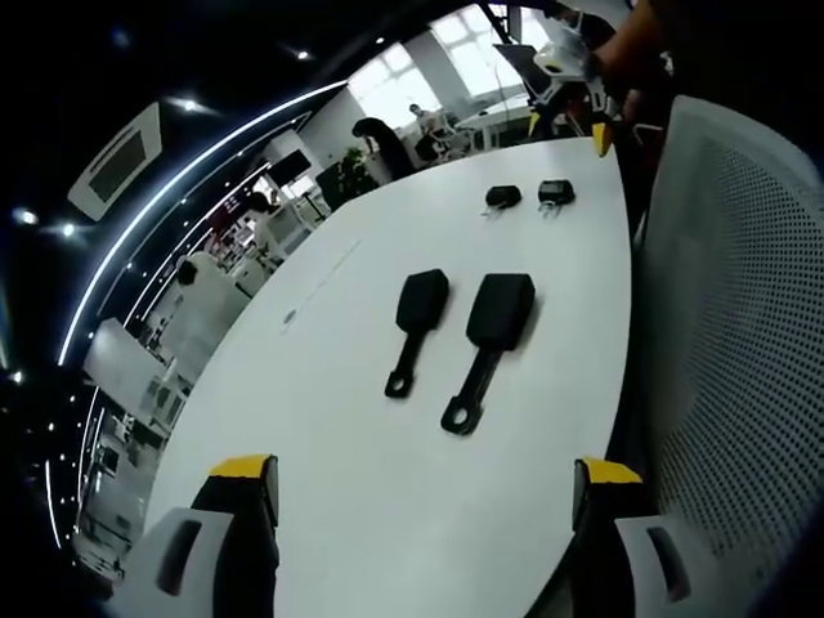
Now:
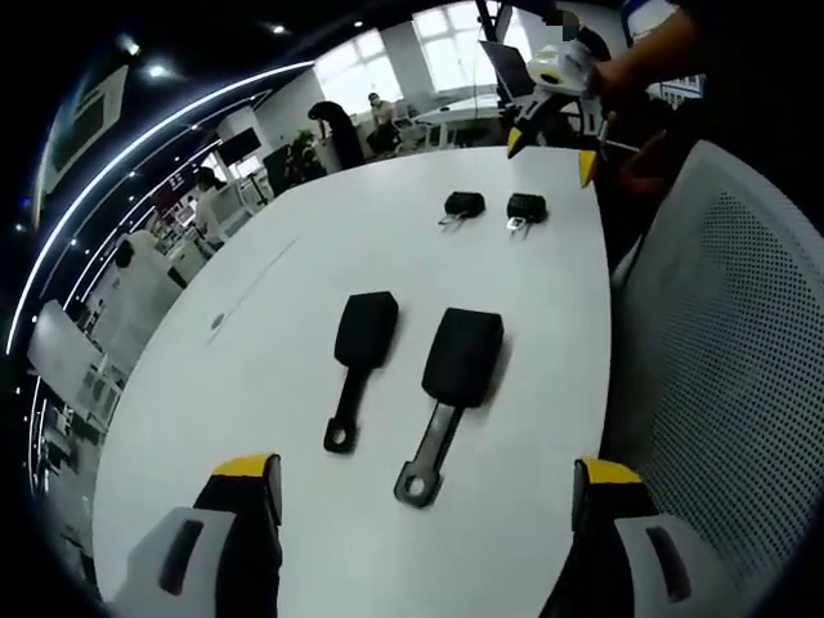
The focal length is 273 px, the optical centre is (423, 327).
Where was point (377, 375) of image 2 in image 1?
[432, 335]
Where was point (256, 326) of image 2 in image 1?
[327, 313]
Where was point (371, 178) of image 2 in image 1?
[420, 184]
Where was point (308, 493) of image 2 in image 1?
[368, 436]
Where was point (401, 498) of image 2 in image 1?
[447, 427]
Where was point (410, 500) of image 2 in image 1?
[454, 428]
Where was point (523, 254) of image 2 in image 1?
[554, 232]
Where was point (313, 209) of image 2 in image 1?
[371, 216]
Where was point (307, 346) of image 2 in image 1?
[373, 322]
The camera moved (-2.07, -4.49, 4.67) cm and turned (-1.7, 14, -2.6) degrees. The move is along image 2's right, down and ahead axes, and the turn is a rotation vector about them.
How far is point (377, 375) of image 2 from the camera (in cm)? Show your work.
Match in image 1: (432, 335)
Lens distortion: small
Corrected for the turn = (432, 335) rotated by (1.7, -14, 2.6) degrees = (364, 326)
Parallax in y = 326 - 375 = -49 px
Pixels from centre = 326 - 327 = -1 px
Depth = (focal length * move down - pixels from centre * move ahead) / parallax = (273 * (-4.49) - (-1) * 4.67) / (-49) = (-1225.77 - (-4.67)) / (-49) = -1221.1 / (-49) = 24.9 cm
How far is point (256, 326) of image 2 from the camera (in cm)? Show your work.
Match in image 1: (327, 313)
Lens distortion: too large to triangulate
Depth by eye ≈ 35.4 cm
